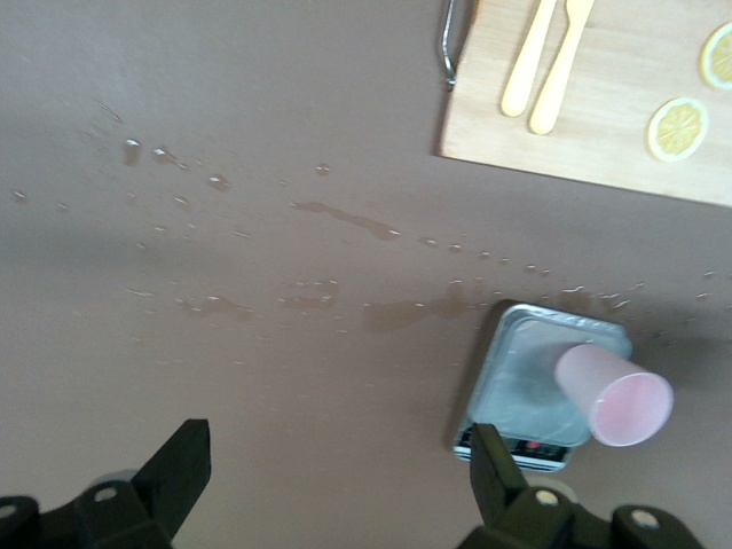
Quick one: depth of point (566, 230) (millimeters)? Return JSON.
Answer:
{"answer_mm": 466}
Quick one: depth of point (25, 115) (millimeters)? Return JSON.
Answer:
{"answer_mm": 391}
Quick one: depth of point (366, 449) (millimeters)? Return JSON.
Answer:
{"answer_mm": 532}
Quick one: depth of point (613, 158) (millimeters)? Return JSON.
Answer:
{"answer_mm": 431}
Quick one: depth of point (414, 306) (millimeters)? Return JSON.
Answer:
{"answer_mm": 478}
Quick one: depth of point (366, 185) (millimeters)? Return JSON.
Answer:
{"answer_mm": 434}
